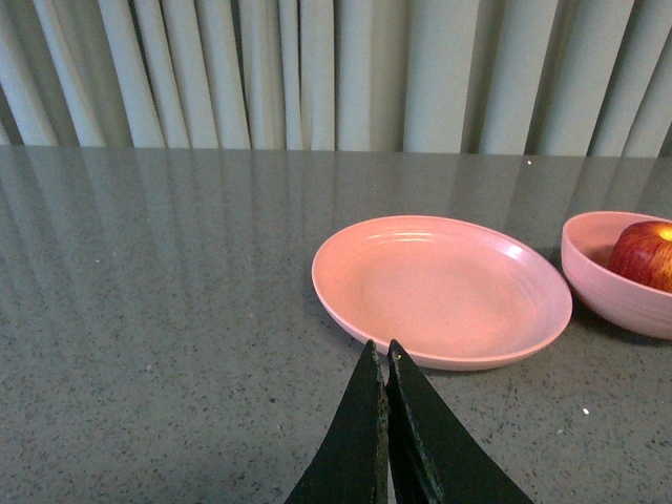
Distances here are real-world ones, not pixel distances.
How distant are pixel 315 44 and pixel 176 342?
50.3 cm

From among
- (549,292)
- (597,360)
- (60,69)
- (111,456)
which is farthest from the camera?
(60,69)

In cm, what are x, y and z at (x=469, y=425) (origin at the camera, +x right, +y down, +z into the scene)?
(7.5, 9.4, 23.3)

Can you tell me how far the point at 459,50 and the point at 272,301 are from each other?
1.647ft

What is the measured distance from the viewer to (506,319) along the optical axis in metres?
0.308

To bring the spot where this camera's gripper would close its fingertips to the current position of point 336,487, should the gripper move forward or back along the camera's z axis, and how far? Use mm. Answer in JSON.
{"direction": "back", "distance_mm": 43}

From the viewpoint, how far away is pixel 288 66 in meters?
0.635

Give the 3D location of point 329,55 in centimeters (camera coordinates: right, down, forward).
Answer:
(-1.0, -30.5, 62.8)

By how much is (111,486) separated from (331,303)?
161 mm

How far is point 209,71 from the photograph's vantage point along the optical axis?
641 mm

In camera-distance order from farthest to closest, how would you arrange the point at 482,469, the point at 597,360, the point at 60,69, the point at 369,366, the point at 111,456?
the point at 60,69 > the point at 597,360 > the point at 111,456 > the point at 369,366 > the point at 482,469

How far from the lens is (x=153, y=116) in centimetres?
67.7

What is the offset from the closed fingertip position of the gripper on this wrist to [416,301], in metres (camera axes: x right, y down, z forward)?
(0.054, 0.013, 0.225)

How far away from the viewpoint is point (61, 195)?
51.6 centimetres

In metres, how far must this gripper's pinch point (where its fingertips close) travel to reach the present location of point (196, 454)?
0.160

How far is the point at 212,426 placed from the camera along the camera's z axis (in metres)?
0.228

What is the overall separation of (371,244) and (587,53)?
0.501 m

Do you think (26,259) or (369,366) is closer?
(369,366)

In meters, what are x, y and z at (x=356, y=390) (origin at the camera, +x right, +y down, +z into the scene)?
(0.004, 0.025, 0.079)

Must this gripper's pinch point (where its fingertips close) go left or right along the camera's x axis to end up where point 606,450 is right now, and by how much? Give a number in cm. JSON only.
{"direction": "right", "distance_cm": 13.5}

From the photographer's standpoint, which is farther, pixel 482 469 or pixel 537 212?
pixel 537 212

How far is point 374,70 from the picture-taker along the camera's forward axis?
2.124 feet

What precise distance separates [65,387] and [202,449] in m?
0.102

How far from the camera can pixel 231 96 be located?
0.657m

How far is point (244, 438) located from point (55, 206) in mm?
416

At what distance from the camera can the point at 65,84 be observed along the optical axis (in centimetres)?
64.2

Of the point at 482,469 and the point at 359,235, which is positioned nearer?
the point at 482,469
